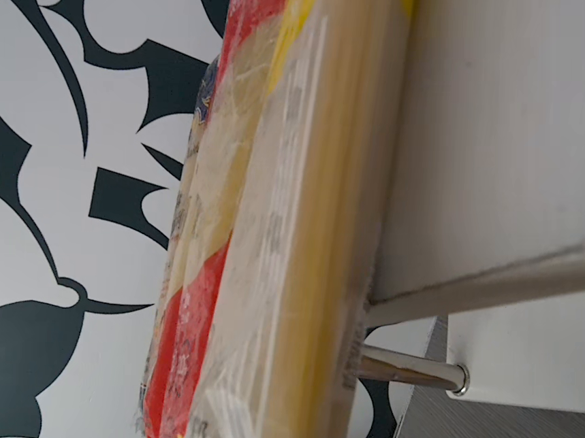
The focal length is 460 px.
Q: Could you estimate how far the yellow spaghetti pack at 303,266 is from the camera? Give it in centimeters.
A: About 8.6 cm from the camera.
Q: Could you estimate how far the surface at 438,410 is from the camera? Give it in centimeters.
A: 56.6 cm.
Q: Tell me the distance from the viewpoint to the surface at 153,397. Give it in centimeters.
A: Roughly 23.6 cm from the viewpoint.
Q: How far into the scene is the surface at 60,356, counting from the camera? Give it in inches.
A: That's 21.7 in.
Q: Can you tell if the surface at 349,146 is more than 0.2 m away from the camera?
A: No.
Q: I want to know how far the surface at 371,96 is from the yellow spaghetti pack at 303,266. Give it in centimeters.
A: It's about 3.5 cm.
